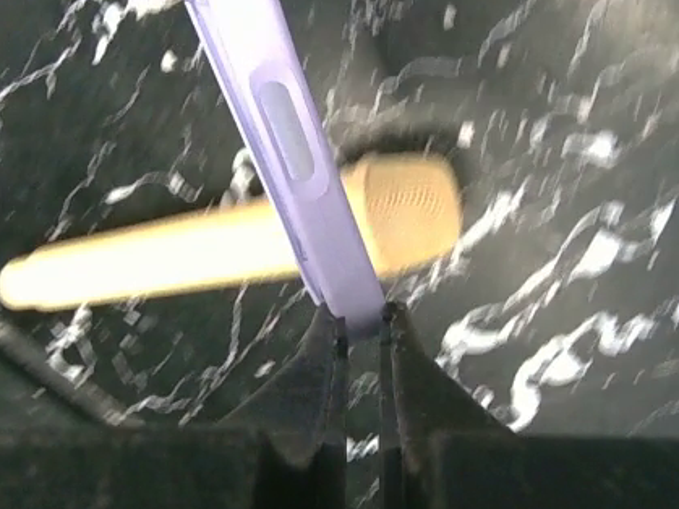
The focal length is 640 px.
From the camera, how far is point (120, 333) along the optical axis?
359 millimetres

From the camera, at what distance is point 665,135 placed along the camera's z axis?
248 millimetres

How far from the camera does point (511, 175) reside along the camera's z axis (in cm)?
27.0

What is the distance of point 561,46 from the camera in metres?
0.243

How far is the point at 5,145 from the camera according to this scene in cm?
32.4

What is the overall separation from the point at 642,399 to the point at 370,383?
0.254 metres

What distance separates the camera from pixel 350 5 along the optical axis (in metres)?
0.256

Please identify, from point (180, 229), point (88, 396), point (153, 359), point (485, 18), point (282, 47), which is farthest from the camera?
point (88, 396)

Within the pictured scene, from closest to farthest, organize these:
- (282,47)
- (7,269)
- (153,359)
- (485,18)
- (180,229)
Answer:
1. (282,47)
2. (485,18)
3. (180,229)
4. (7,269)
5. (153,359)

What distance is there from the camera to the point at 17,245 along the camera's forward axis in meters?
0.350

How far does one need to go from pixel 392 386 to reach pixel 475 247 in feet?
0.664

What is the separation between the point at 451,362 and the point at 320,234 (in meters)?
0.209

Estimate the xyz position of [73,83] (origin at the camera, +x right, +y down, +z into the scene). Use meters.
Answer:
(-0.124, -0.080, 0.301)

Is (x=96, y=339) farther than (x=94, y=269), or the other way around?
(x=96, y=339)

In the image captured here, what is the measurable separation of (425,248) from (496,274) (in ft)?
0.186

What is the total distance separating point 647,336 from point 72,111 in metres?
0.291

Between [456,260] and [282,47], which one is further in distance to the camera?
[456,260]

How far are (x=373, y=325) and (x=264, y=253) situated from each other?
15.1 centimetres

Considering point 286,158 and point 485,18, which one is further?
point 485,18

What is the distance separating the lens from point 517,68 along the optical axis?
25.1 centimetres

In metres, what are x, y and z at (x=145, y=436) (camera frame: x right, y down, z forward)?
(-0.010, 0.010, 0.035)

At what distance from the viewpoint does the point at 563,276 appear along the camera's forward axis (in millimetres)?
284

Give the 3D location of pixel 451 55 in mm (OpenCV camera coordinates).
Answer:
(46, -81, 255)
